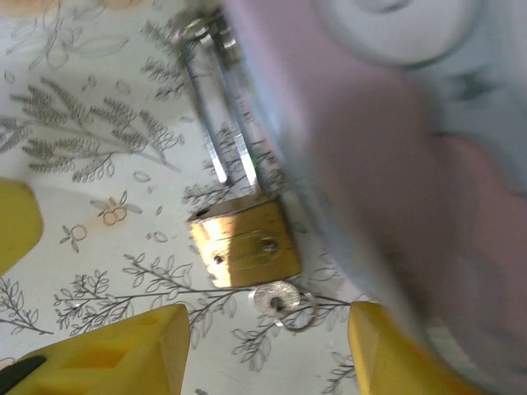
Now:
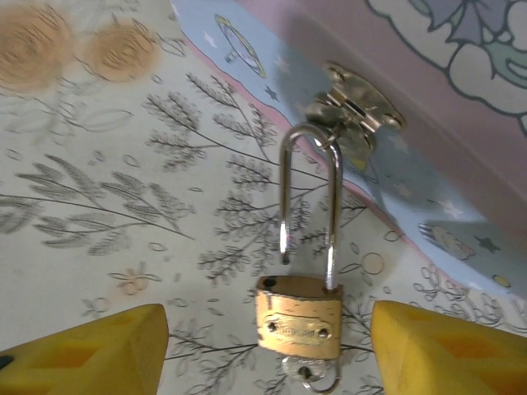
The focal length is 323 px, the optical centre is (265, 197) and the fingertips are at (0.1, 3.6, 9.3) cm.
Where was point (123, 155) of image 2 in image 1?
[116, 81]
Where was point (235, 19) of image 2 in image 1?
out of view
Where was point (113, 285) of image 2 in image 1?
[92, 214]
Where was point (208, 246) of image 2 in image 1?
[194, 179]
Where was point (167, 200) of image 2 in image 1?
[156, 129]
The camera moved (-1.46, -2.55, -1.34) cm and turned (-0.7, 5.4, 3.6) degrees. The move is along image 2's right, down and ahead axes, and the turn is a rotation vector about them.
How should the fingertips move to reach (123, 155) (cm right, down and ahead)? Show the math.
Same point in image 1: (116, 81)
Lens distortion: small
Corrected for the turn = (116, 81) rotated by (0.7, -5.4, -3.6) degrees = (69, 82)
Disparity in y = 82 - 155 = -73 px
Pixels from centre = 82 - 197 = -115 px
Depth = (focal length * move down - pixels from centre * move ahead) / disparity = (323 * (-2.55) - (-115) * (-1.34)) / (-73) = (-823.65 - 154.1) / (-73) = -977.75 / (-73) = 13.4 cm
Right of the camera = (x - centre x) * depth / focal length = (123 - 265) * 13.4 / 323 = -5.9 cm
Down from the camera = (y - centre y) * depth / focal length = (155 - 197) * 13.4 / 323 = -1.7 cm
From the fingertips = (right, down, depth) - fingertips = (-5.9, -1.7, 13.4) - (0.1, 3.6, 9.3) = (-6.0, -5.3, 4.1) cm
Between the fingers? no
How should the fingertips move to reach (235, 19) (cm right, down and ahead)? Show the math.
Same point in image 1: out of view, so can't triangulate
Depth ≈ 8.8 cm
Right of the camera = (x - centre x) * depth / focal length = (235 - 265) * 8.8 / 323 = -0.8 cm
Down from the camera = (y - centre y) * depth / focal length = (19 - 197) * 8.8 / 323 = -4.8 cm
From the fingertips = (right, down, depth) - fingertips = (-0.8, -4.8, 8.8) - (0.1, 3.6, 9.3) = (-0.9, -8.4, -0.5) cm
Between the fingers? no
